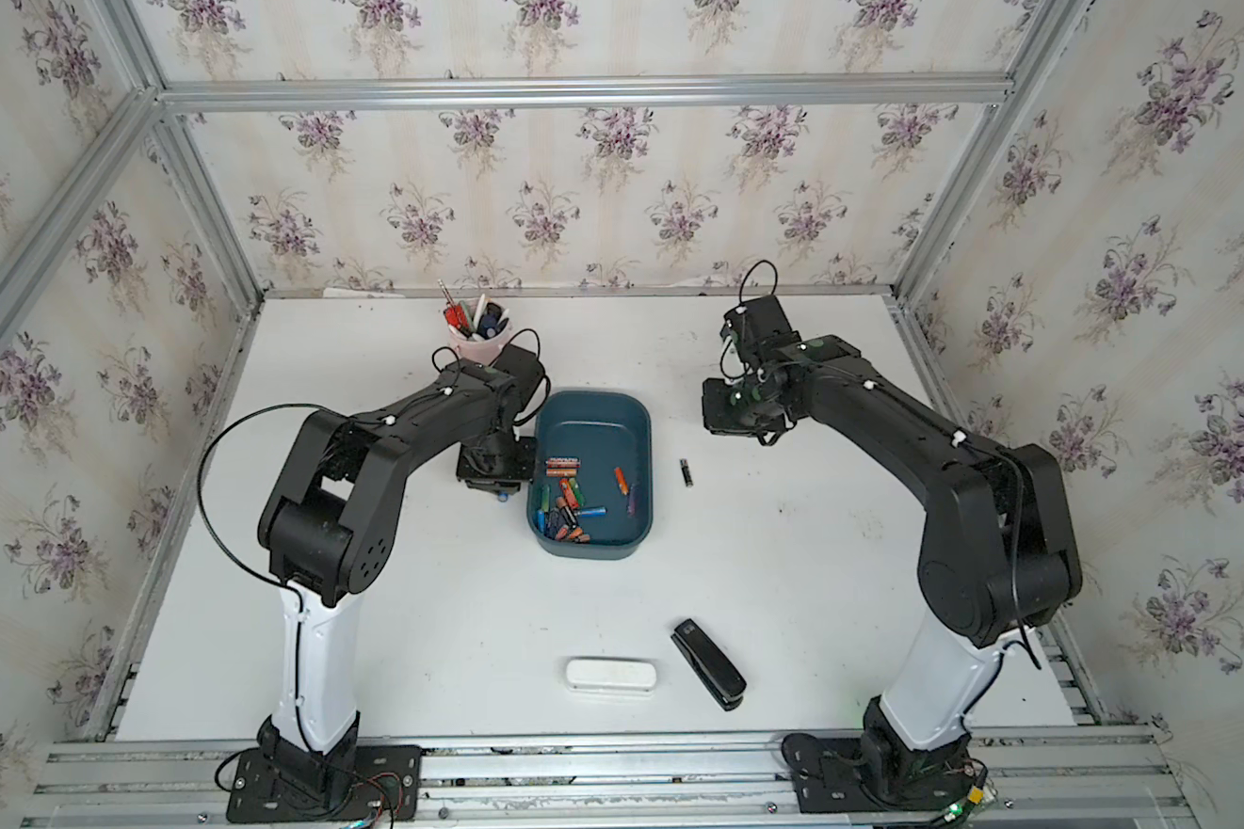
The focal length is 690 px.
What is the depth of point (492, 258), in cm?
122.2
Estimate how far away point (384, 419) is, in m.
0.58
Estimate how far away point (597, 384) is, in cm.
110.3
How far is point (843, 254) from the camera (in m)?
1.23
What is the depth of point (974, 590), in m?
0.48
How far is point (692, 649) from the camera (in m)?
0.81
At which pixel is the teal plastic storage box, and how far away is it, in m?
(615, 473), 0.987 m
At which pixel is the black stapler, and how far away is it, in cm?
(708, 665), 79.3 cm
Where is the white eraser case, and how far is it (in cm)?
(615, 675), 79.0 cm
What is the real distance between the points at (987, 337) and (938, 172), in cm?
27.1
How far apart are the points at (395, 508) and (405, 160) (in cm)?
67.9
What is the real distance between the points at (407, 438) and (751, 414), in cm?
41.7
